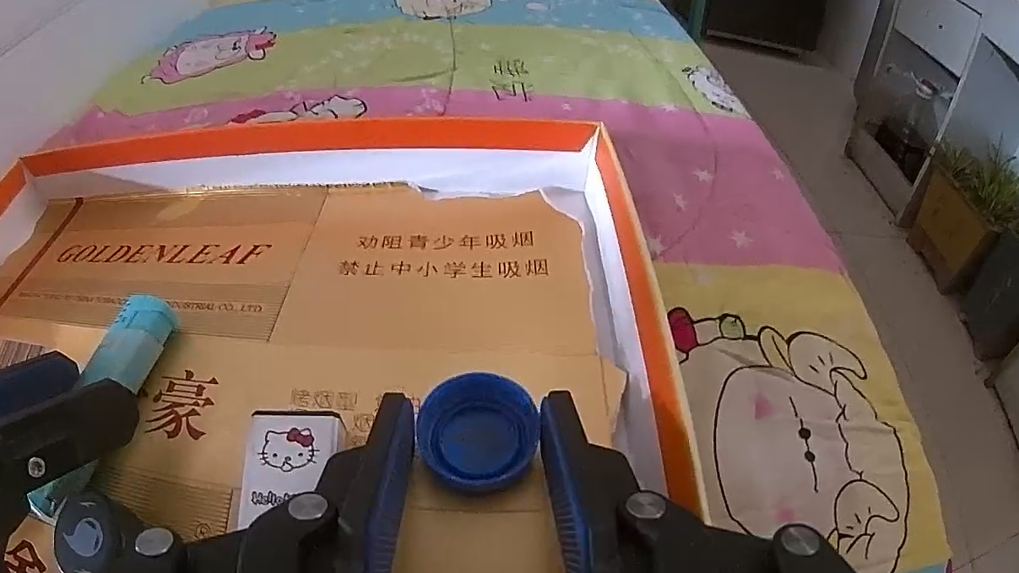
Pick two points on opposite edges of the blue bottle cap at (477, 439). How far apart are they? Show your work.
Physical size ≈ 3.1 cm
Edges: (477, 372), (477, 494)
Size in pixels = 494 - 372 = 122 px
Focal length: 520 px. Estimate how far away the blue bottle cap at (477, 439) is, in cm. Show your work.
Depth = focal length * physical size / size in pixels = 520 * 3.1 / 122 = 13.2 cm
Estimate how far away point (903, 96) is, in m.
1.019
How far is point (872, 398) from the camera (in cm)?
14.3
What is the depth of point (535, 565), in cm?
11.3
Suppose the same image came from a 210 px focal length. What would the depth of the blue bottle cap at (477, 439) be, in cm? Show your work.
Depth = focal length * physical size / size in pixels = 210 * 3.1 / 122 = 5.3 cm
